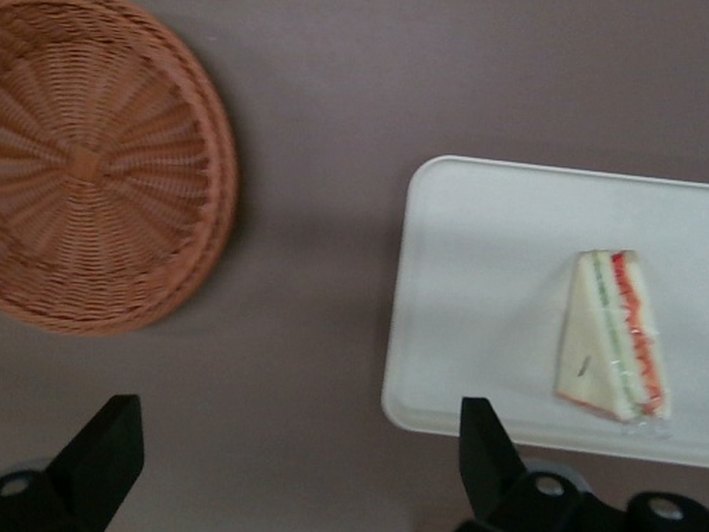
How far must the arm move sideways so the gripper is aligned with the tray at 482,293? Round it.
6 inches right.
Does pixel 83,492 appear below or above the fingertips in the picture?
Below.
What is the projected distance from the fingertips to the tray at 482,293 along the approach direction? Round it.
Roughly 13 inches.
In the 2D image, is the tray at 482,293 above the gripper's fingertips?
Yes.
